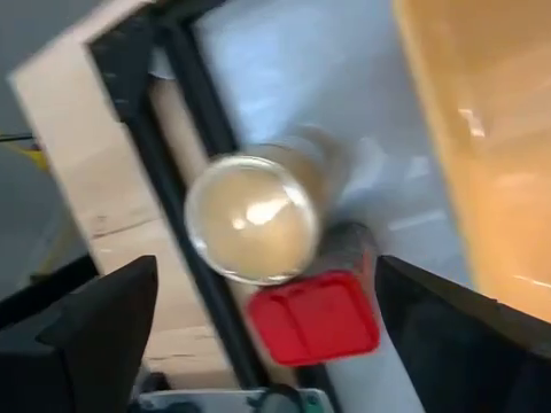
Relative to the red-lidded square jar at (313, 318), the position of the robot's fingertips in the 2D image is higher.
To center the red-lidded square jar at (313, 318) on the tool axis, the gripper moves 3cm right and 6cm down.
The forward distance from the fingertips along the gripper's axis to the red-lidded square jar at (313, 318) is 6cm.
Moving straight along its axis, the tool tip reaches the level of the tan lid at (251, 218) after 5cm.
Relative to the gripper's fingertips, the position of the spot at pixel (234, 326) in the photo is lower.
